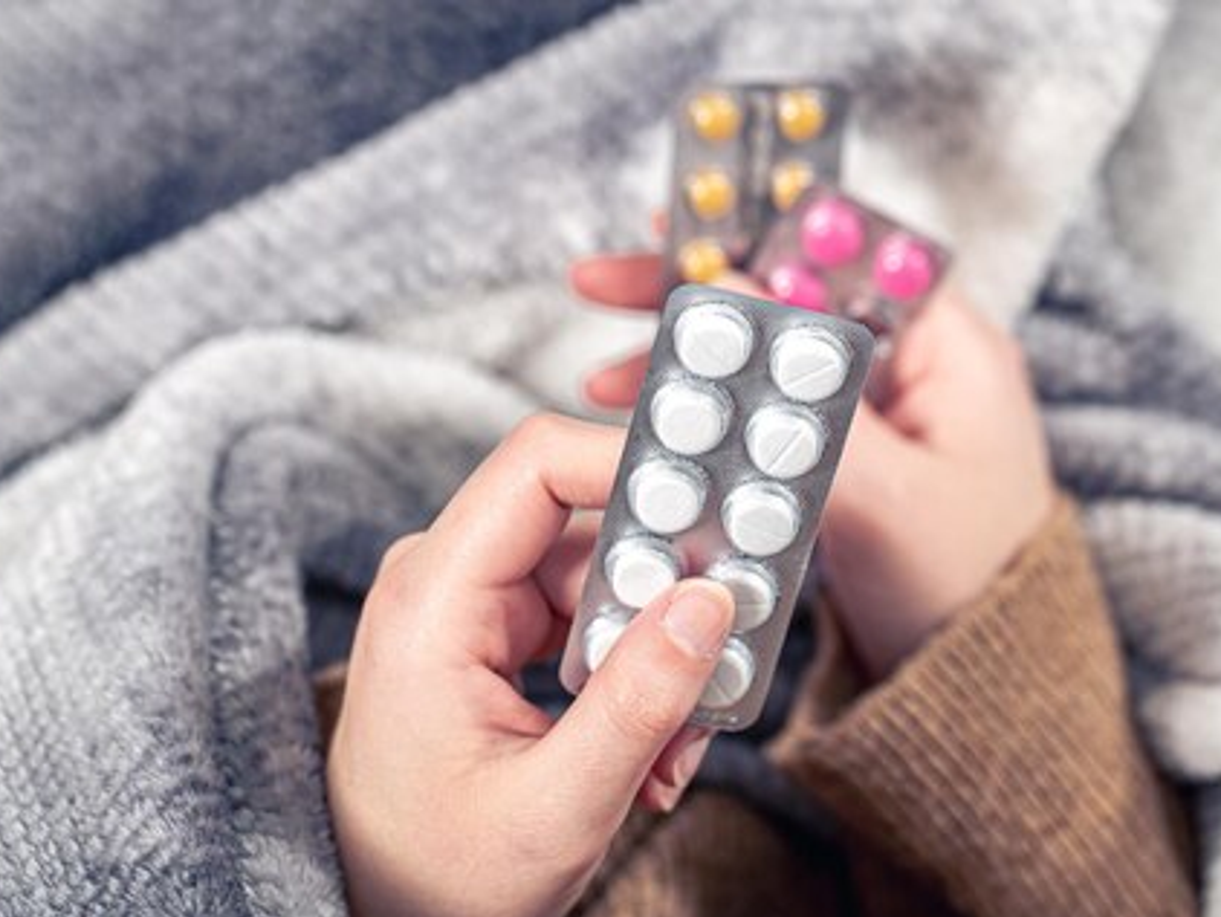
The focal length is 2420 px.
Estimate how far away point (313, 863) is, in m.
0.597
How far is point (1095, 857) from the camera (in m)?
0.694
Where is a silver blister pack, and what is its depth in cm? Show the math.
Position in the image: (724, 481)
Edge pixels: (695, 718), (776, 308)
Span in the image = √((776 - 695)² + (718 - 308)²) = 418 px
Real span ≈ 9.0 cm
Depth = focal length · real span / span in the image = 2420 · 9.0 / 418 = 52.1 cm
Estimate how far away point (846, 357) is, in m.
0.513
